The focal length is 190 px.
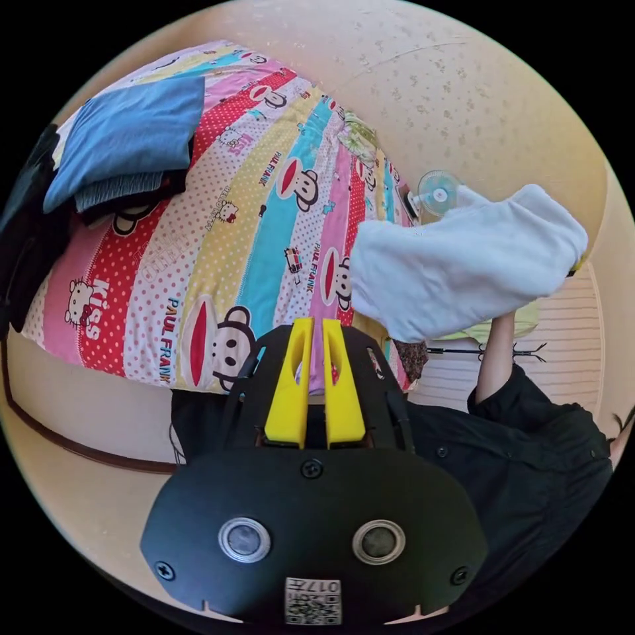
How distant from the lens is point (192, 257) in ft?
1.154

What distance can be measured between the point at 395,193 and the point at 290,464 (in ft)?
5.246

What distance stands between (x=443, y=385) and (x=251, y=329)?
2.628 metres

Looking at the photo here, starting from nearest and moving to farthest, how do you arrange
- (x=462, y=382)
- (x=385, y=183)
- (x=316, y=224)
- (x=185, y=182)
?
(x=185, y=182)
(x=316, y=224)
(x=385, y=183)
(x=462, y=382)

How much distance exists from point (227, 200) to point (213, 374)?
45.1cm

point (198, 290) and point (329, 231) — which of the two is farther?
point (329, 231)

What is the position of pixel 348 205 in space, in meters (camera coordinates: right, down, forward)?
(0.131, -0.548, 0.747)

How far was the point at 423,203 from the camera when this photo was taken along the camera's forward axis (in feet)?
3.941

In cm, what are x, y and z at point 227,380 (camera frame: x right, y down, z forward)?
(-22.6, 13.3, 40.6)

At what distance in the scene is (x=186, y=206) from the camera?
0.322 meters

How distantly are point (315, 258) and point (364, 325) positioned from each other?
32.5 centimetres

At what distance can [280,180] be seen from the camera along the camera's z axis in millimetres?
502

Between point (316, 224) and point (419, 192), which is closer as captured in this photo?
point (316, 224)

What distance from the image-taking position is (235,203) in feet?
1.353

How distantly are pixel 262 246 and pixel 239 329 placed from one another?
24.2cm

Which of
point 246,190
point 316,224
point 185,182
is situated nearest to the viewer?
point 185,182

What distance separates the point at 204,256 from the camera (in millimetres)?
371

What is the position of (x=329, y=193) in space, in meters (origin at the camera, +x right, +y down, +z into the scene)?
(0.036, -0.550, 0.667)

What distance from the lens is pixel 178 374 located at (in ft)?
1.116

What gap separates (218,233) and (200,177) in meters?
0.179

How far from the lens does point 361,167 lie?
0.839 meters

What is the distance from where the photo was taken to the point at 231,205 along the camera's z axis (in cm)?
40.3

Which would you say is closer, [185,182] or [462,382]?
[185,182]
